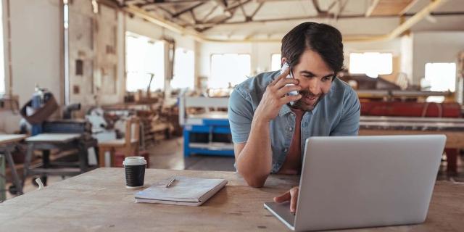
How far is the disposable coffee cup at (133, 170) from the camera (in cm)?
147.8
